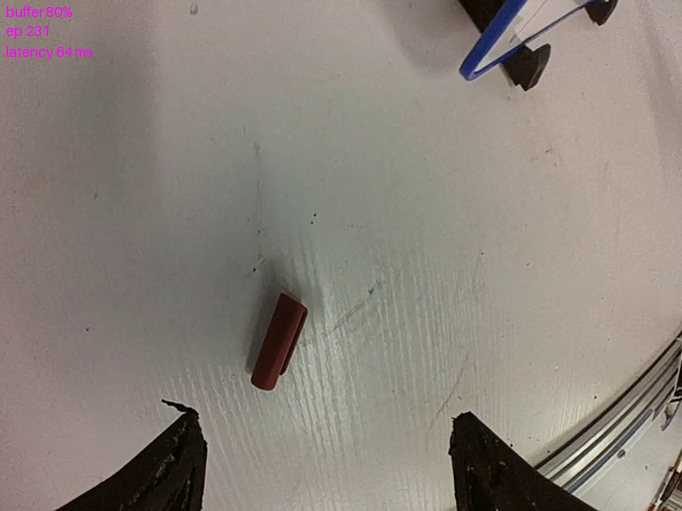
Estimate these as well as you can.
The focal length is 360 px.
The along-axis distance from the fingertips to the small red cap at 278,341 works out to 2.2 inches.
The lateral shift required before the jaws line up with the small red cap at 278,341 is 0.9 inches to the left.
